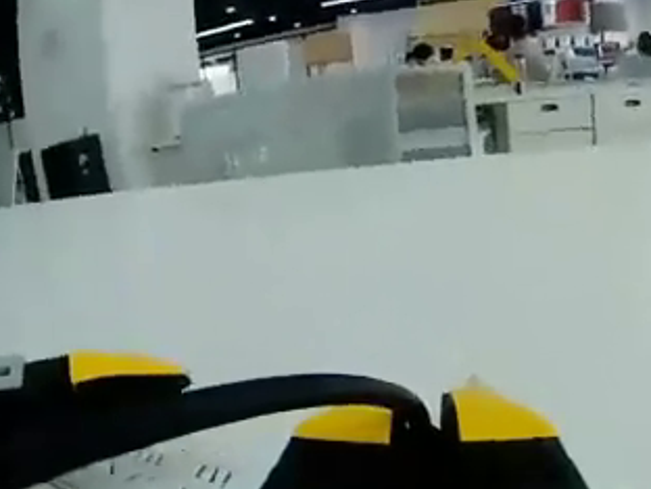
What's the range from the camera to the spot at pixel column 182, row 11?
(A) 1.5 m (B) 0.8 m (C) 5.7 m (D) 3.0 m
Answer: (D)
What depth would a depth sensor at the camera report for the spot at pixel column 566, row 159?
(A) 0.3 m (B) 0.5 m
Answer: (B)
Pick the nearer of the spot at pixel column 107, row 168 and the spot at pixel column 556, row 161.
(A) the spot at pixel column 556, row 161 (B) the spot at pixel column 107, row 168
Answer: (A)
Is the gap between the camera and the spot at pixel column 583, row 410 smaller than 0.074 m?
(A) No (B) Yes
Answer: (A)
Guess how far the spot at pixel column 142, row 128 is from the lens.
(A) 1.1 m (B) 1.7 m (C) 2.7 m
Answer: (C)
